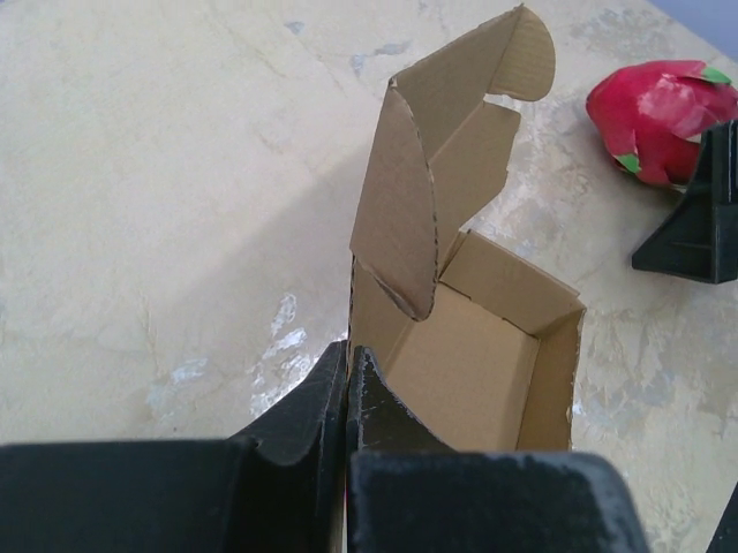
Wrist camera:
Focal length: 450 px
Operator: How far does the point at x=315, y=197 lie from the point of view of this shot? [cm]
Robot: 35.8 centimeters.
Operator: At what distance from the camera does the point at x=271, y=226 appear? [cm]
Robot: 34.4 centimeters.
Operator: Looking at this photo, what's the depth of the point at x=524, y=89? [cm]
Robot: 24.9 centimeters.
Operator: i need the depth for the point at x=84, y=134
[cm]
Robot: 34.9 centimeters.
Operator: What's the depth to the point at x=137, y=256? [cm]
Robot: 32.2 centimeters.
Operator: distance from the point at x=121, y=165 to the point at x=524, y=89? [cm]
Robot: 29.6 centimeters.
